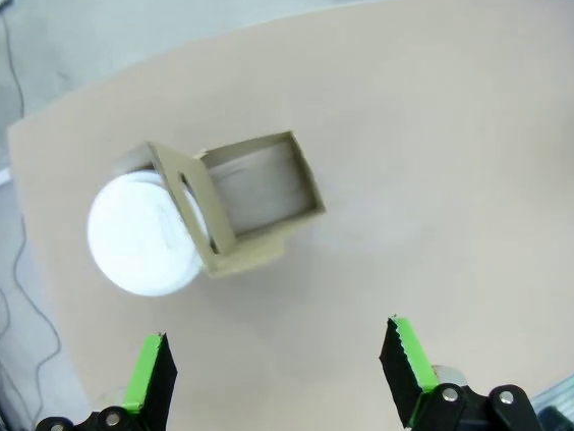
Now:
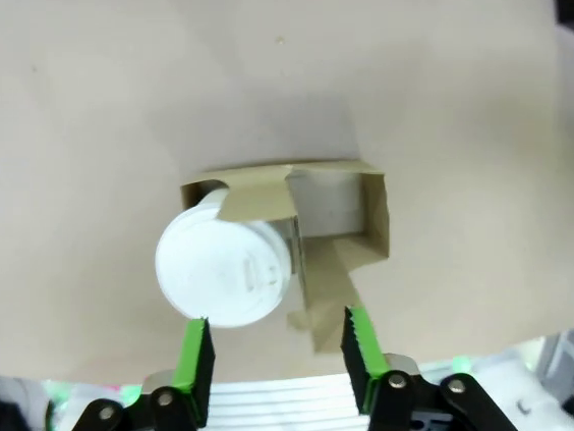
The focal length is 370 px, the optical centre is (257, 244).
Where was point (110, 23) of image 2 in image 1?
[337, 117]
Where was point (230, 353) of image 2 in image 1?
hidden
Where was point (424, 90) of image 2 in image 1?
[569, 149]
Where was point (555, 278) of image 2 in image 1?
out of view
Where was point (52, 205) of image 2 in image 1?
[299, 306]
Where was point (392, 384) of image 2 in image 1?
on the gripper
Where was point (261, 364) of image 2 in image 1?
hidden
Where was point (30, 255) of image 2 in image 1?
[268, 363]
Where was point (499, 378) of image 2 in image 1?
out of view
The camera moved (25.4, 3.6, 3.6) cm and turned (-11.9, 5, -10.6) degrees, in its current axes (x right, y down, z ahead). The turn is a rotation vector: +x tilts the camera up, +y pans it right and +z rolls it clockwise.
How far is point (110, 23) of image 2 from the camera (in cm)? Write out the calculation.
In image 1: (337, 117)
Lens distortion: too large to triangulate
Depth ≈ 33.7 cm
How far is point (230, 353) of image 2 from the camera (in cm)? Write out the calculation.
In image 1: hidden, so can't triangulate
Depth ≈ 45.8 cm
